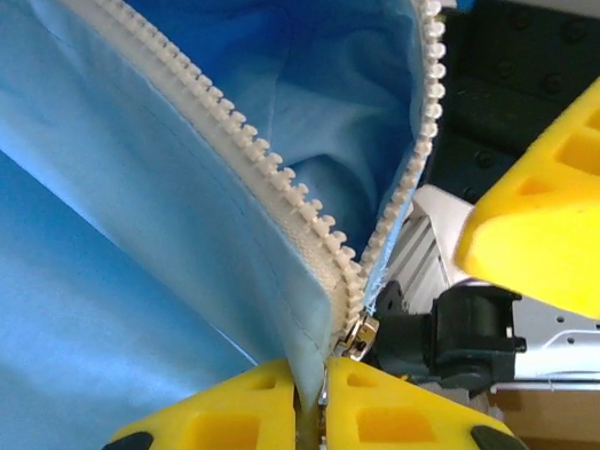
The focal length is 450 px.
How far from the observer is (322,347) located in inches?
3.24

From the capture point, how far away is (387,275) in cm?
56.8

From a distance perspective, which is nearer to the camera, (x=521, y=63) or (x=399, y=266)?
(x=521, y=63)

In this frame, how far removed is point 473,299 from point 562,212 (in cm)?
36.8

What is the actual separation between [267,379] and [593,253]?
0.07 metres

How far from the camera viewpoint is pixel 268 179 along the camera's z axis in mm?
79

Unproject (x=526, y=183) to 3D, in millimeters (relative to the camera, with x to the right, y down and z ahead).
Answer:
(44, -8, 86)

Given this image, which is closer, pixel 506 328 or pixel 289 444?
pixel 289 444

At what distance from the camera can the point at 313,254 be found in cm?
7.9

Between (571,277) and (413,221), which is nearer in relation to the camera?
(571,277)

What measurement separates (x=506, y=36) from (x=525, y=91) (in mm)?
18

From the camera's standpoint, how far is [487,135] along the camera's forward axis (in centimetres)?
15.3

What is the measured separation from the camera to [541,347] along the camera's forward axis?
376 mm

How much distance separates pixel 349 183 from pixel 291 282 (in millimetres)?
40

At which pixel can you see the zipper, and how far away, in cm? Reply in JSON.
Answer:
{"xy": [281, 210], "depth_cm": 8.0}

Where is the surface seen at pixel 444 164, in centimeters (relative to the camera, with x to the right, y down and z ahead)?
(5.4, -2.3, 16.6)

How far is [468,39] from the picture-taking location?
0.15 m

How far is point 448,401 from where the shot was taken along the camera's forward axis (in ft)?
0.23
